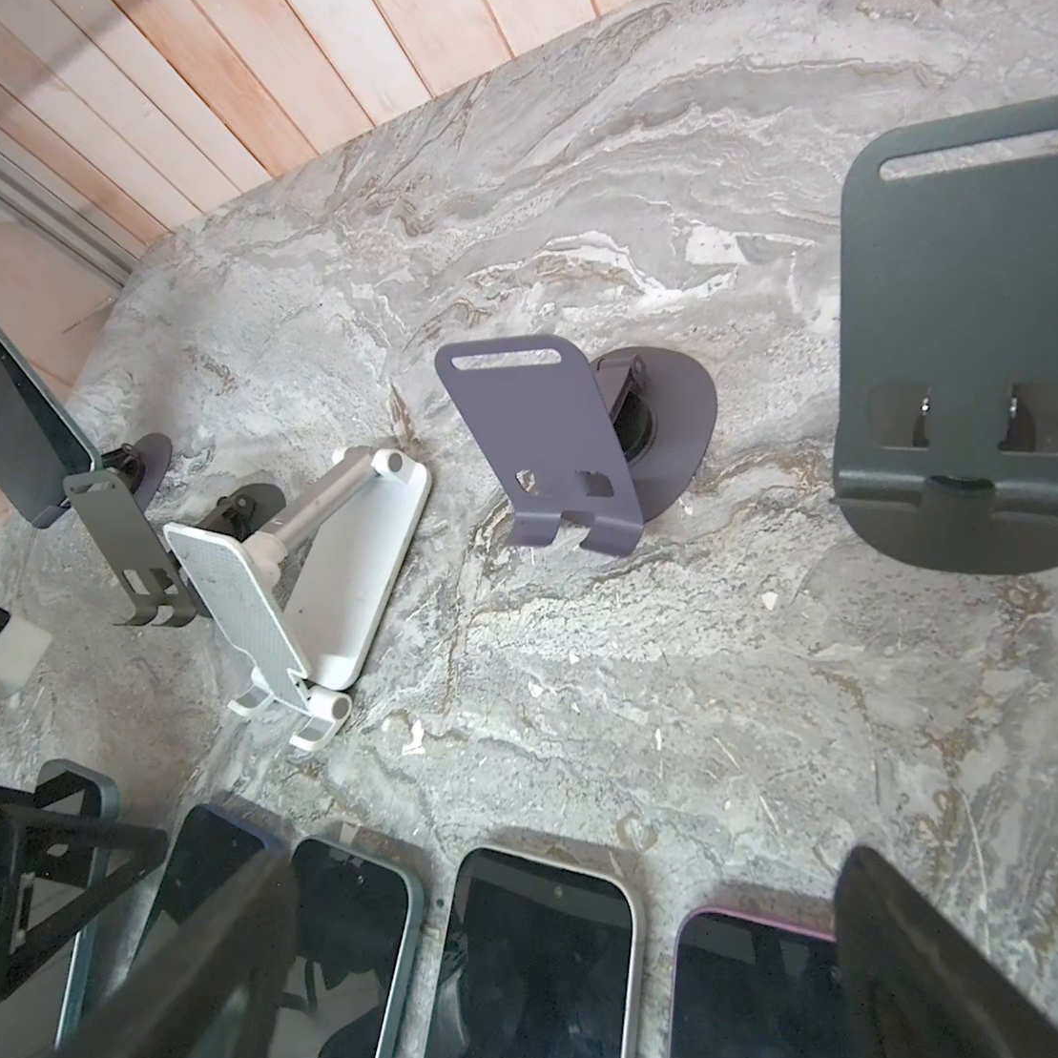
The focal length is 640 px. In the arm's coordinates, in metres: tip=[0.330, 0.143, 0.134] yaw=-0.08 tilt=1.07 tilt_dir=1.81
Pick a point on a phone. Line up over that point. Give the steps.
Phone: at (532, 1025)
Going straight down, the gripper lands at: (762, 893)
Offset right in the image ~ -0.073 m
Offset up in the image ~ -0.032 m
Image right, in the arm's axes = (cos(yaw), sin(yaw)) = (cos(-0.08), sin(-0.08)) = (0.997, -0.080)
Image up, in the arm's axes = (-sin(yaw), cos(yaw)) = (0.080, 0.997)
Move = offset right * image right + offset up * image up = -0.073 * (0.997, -0.080) + (-0.032) * (0.080, 0.997) = (-0.075, -0.026) m
Goal = tip + move = (0.330, 0.143) + (-0.075, -0.026) = (0.255, 0.117) m
Length of the move = sqrt((-0.075)**2 + (-0.026)**2) = 0.079 m
Lined up already (within 0.02 m)? 0.079 >= 0.02, so no
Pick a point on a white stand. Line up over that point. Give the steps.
White stand: at (348, 588)
Going straight down, the gripper lands at: (762, 893)
Offset right in the image ~ -0.179 m
Offset up in the image ~ 0.127 m
Image right, in the arm's axes = (cos(yaw), sin(yaw)) = (cos(-0.08), sin(-0.08)) = (0.997, -0.080)
Image up, in the arm's axes = (-sin(yaw), cos(yaw)) = (0.080, 0.997)
Move = offset right * image right + offset up * image up = -0.179 * (0.997, -0.080) + 0.127 * (0.080, 0.997) = (-0.168, 0.141) m
Goal = tip + move = (0.330, 0.143) + (-0.168, 0.141) = (0.162, 0.284) m
Length of the move = sqrt((-0.168)**2 + 0.141**2) = 0.219 m
Lined up already (within 0.02 m)? 0.219 >= 0.02, so no
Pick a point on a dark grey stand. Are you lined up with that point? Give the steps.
Dark grey stand: at (997, 258)
Going straight down, the gripper lands at: (762, 893)
Offset right in the image ~ 0.091 m
Offset up in the image ~ 0.112 m
Image right, in the arm's axes = (cos(yaw), sin(yaw)) = (cos(-0.08), sin(-0.08)) = (0.997, -0.080)
Image up, in the arm's axes = (-sin(yaw), cos(yaw)) = (0.080, 0.997)
Move = offset right * image right + offset up * image up = 0.091 * (0.997, -0.080) + 0.112 * (0.080, 0.997) = (0.100, 0.104) m
Goal = tip + move = (0.330, 0.143) + (0.100, 0.104) = (0.430, 0.247) m
Length of the move = sqrt(0.100**2 + 0.104**2) = 0.144 m
Lined up (within 0.02 m)? 0.144 >= 0.02, so no
